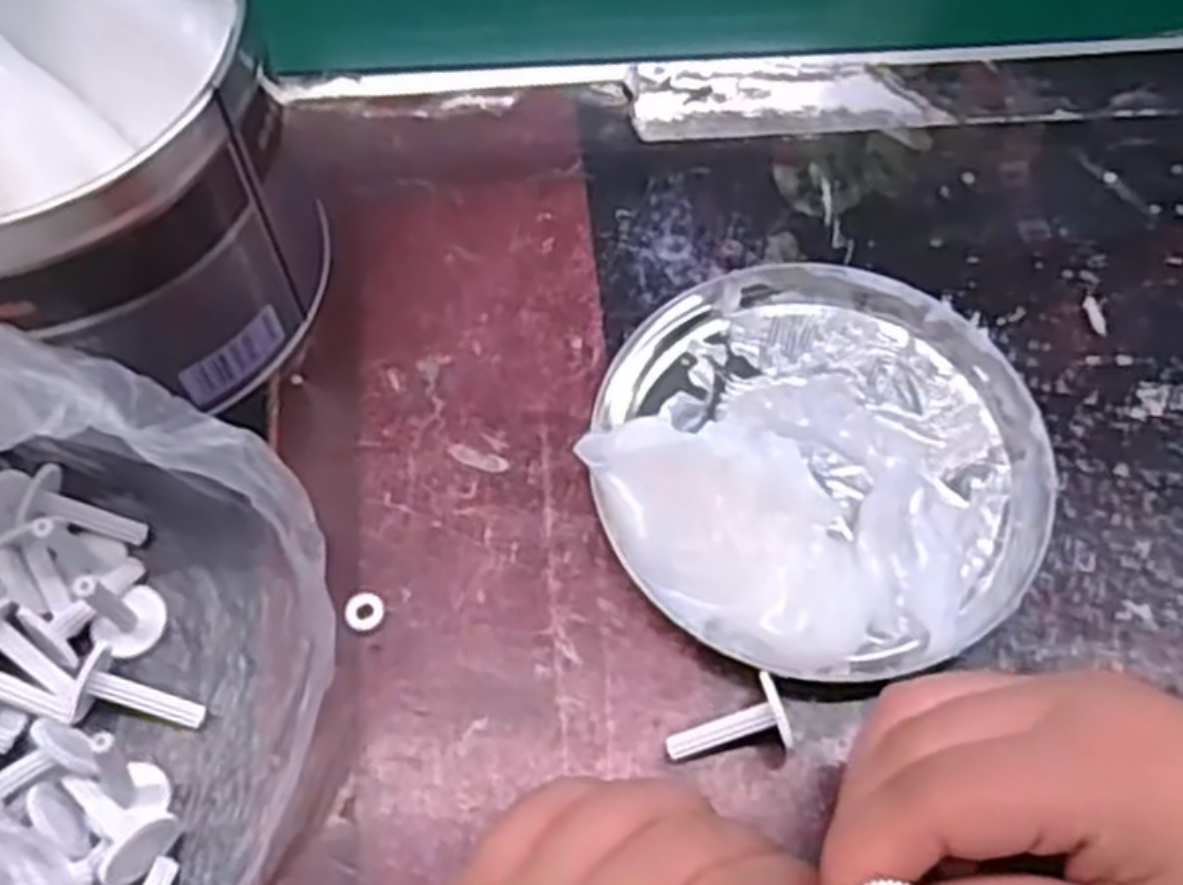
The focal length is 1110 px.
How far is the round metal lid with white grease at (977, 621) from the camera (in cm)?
31.7
